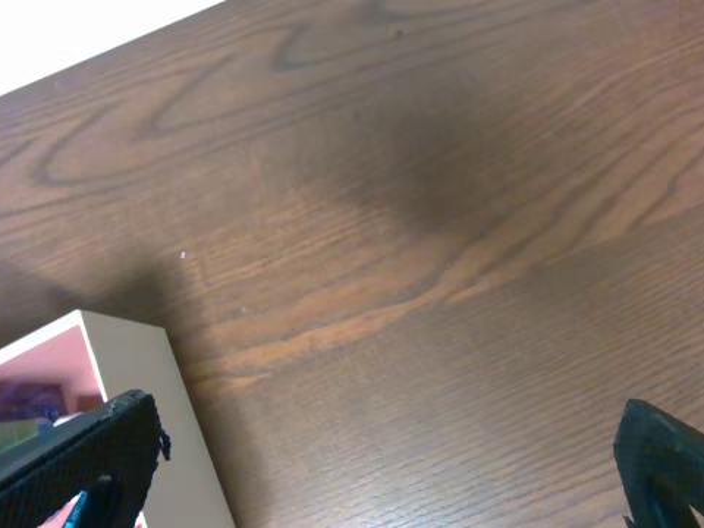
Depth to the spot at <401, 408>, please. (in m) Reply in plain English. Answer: From the viewpoint of this photo, the spot at <401, 408> is 0.332 m away.
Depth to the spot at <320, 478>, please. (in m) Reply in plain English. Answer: From the viewpoint of this photo, the spot at <320, 478> is 0.331 m away.
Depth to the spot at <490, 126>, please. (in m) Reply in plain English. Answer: From the viewpoint of this photo, the spot at <490, 126> is 0.375 m away.
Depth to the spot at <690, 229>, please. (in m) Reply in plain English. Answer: From the viewpoint of this photo, the spot at <690, 229> is 0.325 m away.
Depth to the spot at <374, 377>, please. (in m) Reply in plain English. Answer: From the viewpoint of this photo, the spot at <374, 377> is 0.342 m away.
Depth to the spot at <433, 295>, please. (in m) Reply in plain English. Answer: From the viewpoint of this photo, the spot at <433, 295> is 0.349 m away.
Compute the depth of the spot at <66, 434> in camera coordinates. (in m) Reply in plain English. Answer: From the viewpoint of this photo, the spot at <66, 434> is 0.076 m away.
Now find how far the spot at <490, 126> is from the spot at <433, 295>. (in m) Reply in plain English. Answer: Going straight from the spot at <433, 295> to the spot at <490, 126> covers 0.145 m.
